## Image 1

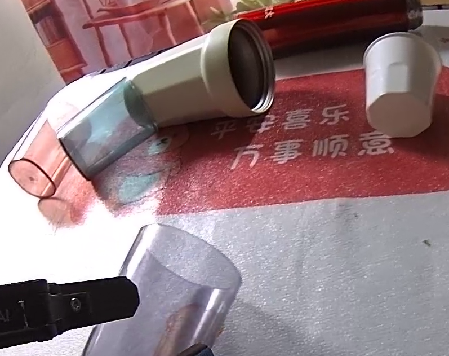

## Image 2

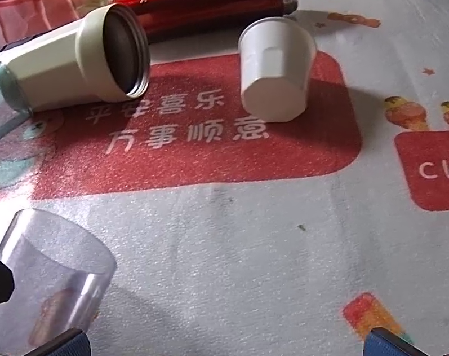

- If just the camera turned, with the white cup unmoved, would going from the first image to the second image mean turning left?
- no
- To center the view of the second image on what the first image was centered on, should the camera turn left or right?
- left
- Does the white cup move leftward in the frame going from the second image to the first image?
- no
